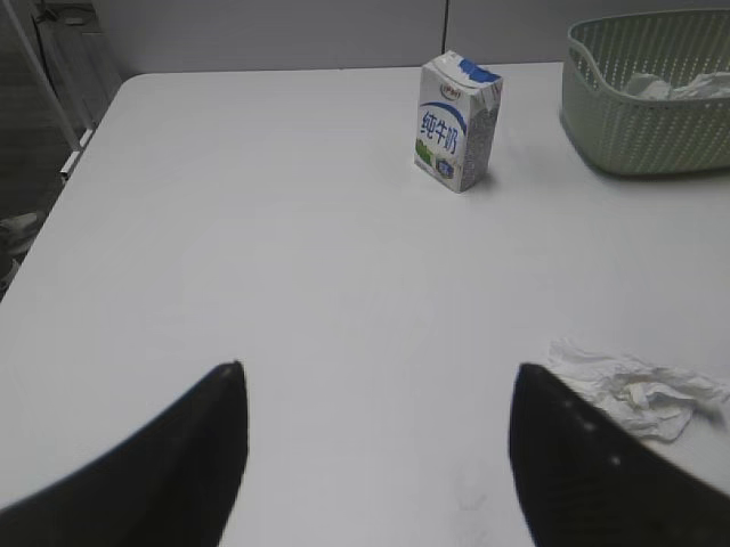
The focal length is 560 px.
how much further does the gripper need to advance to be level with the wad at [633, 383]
21.4 cm.
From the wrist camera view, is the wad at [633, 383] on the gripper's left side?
No.
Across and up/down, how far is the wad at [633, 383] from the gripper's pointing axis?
16.8 cm right, then 13.2 cm down.
